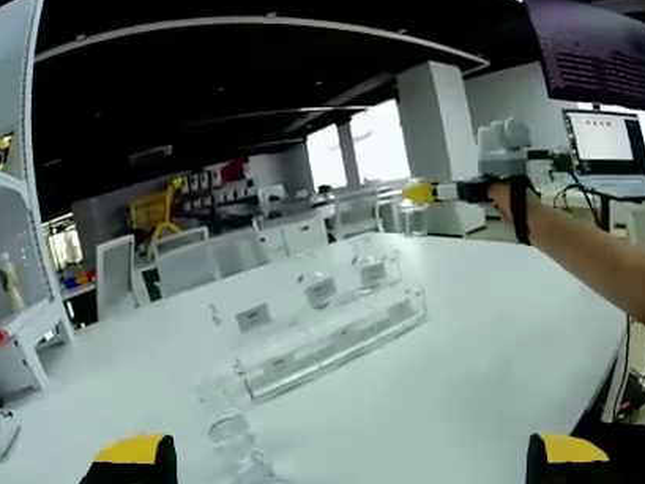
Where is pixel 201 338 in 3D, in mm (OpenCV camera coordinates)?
(-277, 210, 696)

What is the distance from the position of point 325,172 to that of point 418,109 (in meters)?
2.008

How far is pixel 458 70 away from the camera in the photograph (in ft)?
14.111

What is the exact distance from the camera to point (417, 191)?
0.454 m

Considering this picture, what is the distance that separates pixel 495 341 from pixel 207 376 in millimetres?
476

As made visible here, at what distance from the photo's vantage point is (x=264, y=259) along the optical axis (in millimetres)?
1401

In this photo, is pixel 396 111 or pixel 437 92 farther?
pixel 396 111

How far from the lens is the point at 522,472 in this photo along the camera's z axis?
20.3cm

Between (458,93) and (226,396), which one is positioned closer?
(226,396)

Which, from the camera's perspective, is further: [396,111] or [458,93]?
[396,111]

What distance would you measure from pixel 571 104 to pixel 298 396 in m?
5.324

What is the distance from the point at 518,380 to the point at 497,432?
0.317 feet

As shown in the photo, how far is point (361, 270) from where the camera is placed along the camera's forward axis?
1.877 feet

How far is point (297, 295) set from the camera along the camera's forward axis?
1.701 ft

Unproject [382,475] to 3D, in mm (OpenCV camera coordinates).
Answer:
(53, 217, 253)

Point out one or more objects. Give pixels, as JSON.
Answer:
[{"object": "clear rack", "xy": [322, 336]}, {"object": "screen", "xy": [598, 51]}]

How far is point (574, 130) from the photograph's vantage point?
777 mm

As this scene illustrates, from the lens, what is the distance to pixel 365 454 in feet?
0.939
